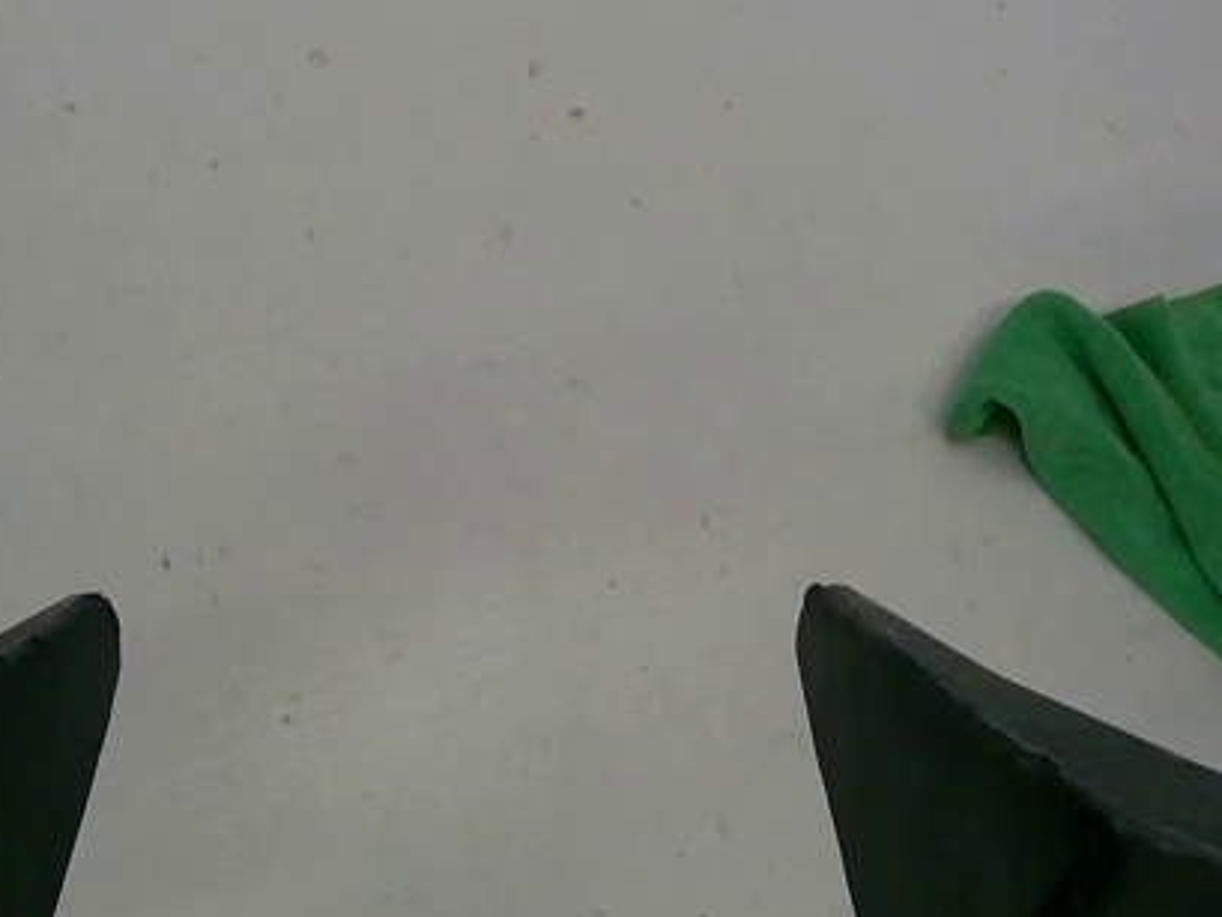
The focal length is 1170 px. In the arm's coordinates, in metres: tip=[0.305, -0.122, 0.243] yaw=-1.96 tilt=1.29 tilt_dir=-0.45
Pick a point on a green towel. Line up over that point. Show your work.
Green towel: pixel (1157, 425)
Spot straight below the gripper: (333, 812)
Offset right in the picture ~ 0.314 m
Offset up in the picture ~ 0.149 m
Picture right, in the arm's axes = (cos(yaw), sin(yaw)) = (cos(-1.96), sin(-1.96)) = (-0.379, -0.925)
Picture up, in the arm's axes = (-sin(yaw), cos(yaw)) = (0.925, -0.379)
Move = offset right * picture right + offset up * picture up = 0.314 * (-0.379, -0.925) + 0.149 * (0.925, -0.379) = (0.019, -0.347) m
Goal = tip + move = (0.305, -0.122) + (0.019, -0.347) = (0.324, -0.469) m
Distance to move = sqrt(0.019**2 + (-0.347)**2) = 0.348 m
Already lined up (within 0.02 m)? 0.348 >= 0.02, so no
